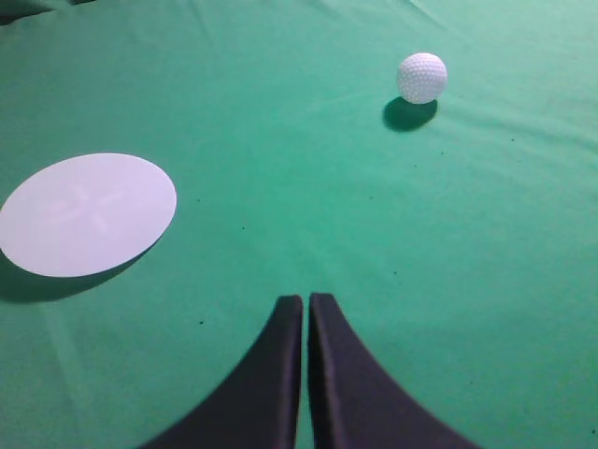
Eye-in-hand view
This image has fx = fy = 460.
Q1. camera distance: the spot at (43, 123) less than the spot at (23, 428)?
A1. no

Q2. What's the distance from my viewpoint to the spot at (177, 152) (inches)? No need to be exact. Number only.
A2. 15

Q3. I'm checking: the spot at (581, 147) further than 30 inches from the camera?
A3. no

